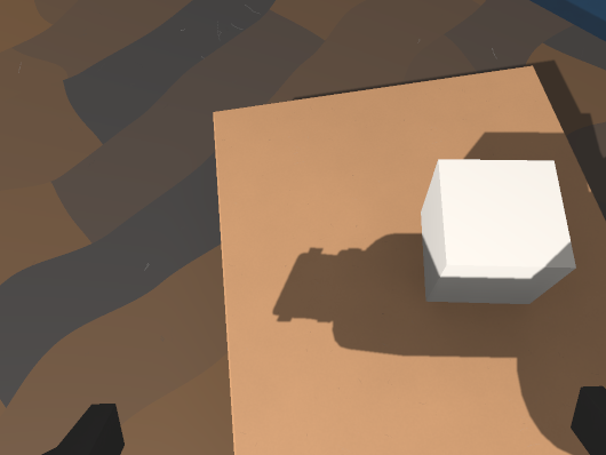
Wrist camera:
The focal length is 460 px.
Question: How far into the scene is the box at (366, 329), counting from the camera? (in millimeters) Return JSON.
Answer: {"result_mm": 167}

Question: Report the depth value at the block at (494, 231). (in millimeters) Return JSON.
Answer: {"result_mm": 139}

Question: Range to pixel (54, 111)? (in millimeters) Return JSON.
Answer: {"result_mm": 286}

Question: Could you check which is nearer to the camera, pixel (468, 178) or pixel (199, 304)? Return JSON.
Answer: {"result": "pixel (468, 178)"}

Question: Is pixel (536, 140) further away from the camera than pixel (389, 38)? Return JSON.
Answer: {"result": false}

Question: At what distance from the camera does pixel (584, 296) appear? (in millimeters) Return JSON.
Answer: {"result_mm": 166}

